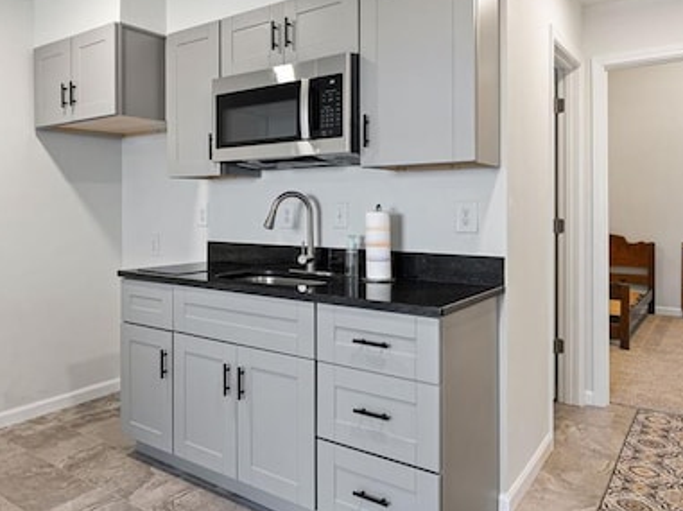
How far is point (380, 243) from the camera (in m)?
2.39
